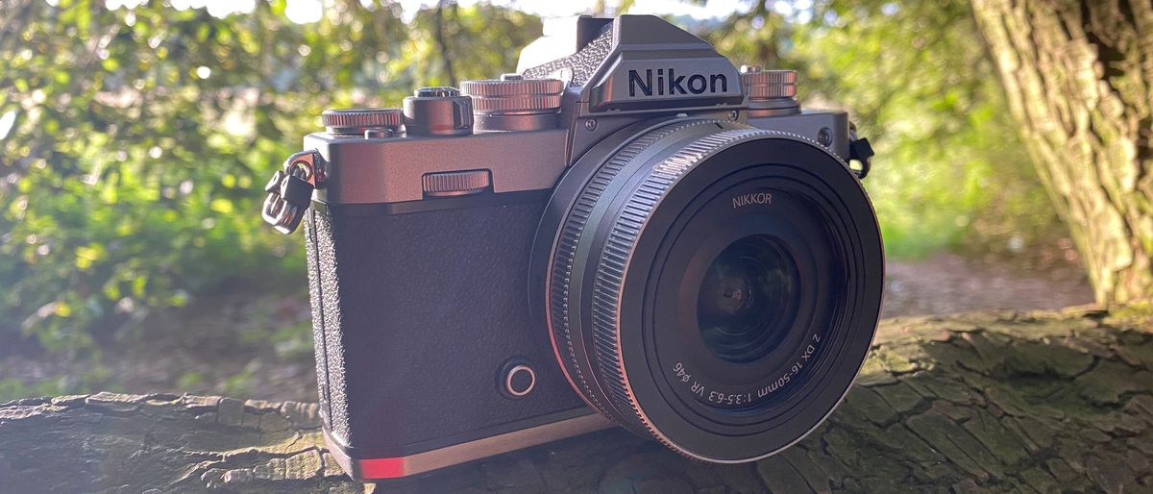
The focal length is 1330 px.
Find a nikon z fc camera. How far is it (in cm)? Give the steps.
Pixel: (586, 256)
Edges: (309, 283), (876, 228)
Size in pixels = √((876 - 309)² + (283 - 228)²) = 570 px
Actual size ≈ 12.6 cm
Distance from the camera = focal length × actual size / size in pixels = 1330 × 12.6 / 570 = 29.4 cm
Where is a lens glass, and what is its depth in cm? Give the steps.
Pixel: (748, 299)
Edges: (726, 359), (769, 235)
Size in pixels = √((769 - 726)² + (359 - 235)²) = 131 px
Actual size ≈ 2.9 cm
Distance from the camera = focal length × actual size / size in pixels = 1330 × 2.9 / 131 = 29.4 cm
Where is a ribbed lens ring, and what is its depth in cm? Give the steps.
Pixel: (618, 252)
Edges: (578, 390), (669, 125)
Size in pixels = √((669 - 578)² + (390 - 125)²) = 280 px
Actual size ≈ 5.9 cm
Distance from the camera = focal length × actual size / size in pixels = 1330 × 5.9 / 280 = 28.0 cm
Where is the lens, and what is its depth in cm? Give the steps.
Pixel: (709, 285)
Edges: (553, 191), (858, 368)
Size in pixels = √((858 - 553)² + (368 - 191)²) = 353 px
Actual size ≈ 7.5 cm
Distance from the camera = focal length × actual size / size in pixels = 1330 × 7.5 / 353 = 28.3 cm
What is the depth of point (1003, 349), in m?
0.362
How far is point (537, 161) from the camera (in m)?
0.299
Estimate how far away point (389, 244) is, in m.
0.287
